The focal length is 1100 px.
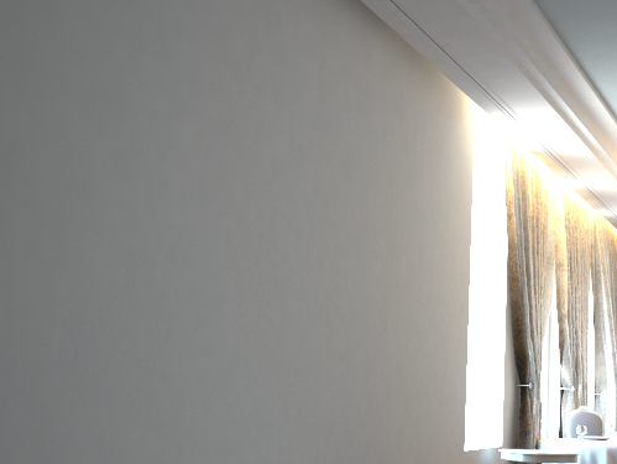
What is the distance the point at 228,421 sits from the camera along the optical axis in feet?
21.3

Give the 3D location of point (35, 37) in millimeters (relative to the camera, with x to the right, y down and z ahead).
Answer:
(-1202, -861, 5017)

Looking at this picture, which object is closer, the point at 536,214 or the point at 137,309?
the point at 137,309

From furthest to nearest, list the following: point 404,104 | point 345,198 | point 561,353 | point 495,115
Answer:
point 561,353
point 495,115
point 404,104
point 345,198

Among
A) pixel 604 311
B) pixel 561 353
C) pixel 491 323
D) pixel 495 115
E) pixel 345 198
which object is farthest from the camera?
pixel 604 311

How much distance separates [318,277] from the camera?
7.64 meters

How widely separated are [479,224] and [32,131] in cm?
796

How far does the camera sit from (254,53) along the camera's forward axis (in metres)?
6.84

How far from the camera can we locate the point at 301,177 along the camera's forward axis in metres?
7.41

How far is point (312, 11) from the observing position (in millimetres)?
7604

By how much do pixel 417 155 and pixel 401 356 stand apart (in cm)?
176

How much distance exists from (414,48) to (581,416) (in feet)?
21.4

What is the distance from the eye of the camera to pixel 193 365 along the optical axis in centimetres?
616

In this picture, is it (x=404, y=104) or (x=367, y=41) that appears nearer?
(x=367, y=41)

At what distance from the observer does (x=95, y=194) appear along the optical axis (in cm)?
540

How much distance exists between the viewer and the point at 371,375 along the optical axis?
8484 mm

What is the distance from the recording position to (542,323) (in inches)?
501

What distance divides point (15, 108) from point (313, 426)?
3.48 m

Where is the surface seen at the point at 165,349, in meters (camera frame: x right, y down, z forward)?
(-0.75, 0.62, 5.91)

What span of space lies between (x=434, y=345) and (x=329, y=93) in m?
3.00

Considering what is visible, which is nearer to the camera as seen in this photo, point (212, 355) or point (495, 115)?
point (212, 355)

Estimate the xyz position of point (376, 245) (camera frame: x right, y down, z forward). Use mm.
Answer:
(536, 107, 8608)

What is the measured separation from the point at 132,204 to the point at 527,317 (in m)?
7.38
